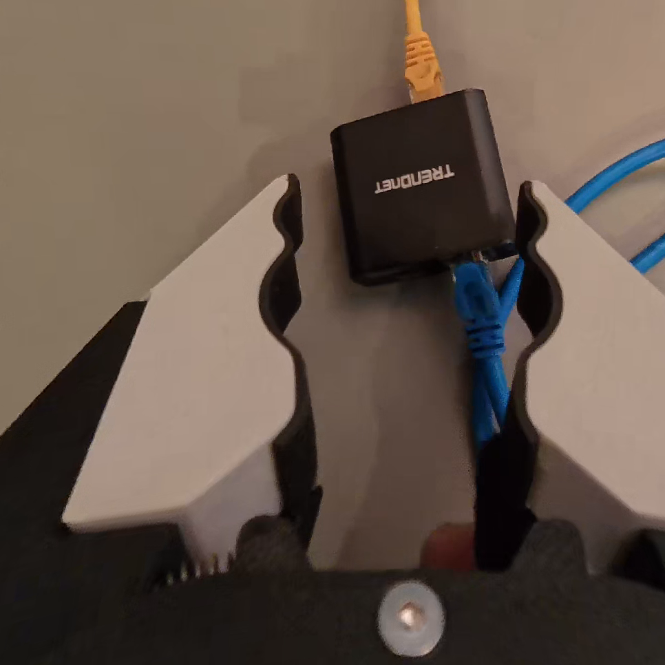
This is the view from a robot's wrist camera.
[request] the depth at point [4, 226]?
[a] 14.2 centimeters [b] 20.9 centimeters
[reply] [b]
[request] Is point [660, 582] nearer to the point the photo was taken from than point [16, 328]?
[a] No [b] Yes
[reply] [b]
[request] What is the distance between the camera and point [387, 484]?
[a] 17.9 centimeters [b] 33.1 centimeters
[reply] [a]
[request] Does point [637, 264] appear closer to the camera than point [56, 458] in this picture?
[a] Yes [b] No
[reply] [b]
